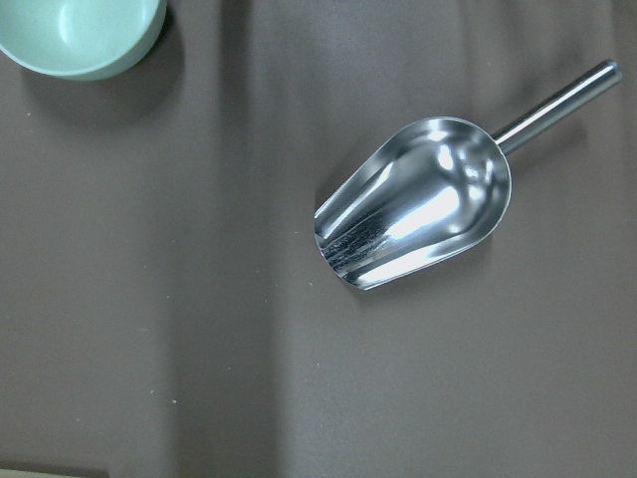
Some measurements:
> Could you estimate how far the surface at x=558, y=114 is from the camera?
0.314 metres
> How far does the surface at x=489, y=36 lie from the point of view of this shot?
0.362 metres
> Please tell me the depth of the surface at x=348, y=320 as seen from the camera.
0.360 metres
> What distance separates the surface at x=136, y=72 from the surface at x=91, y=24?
0.051 metres
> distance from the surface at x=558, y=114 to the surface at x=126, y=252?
0.336 metres
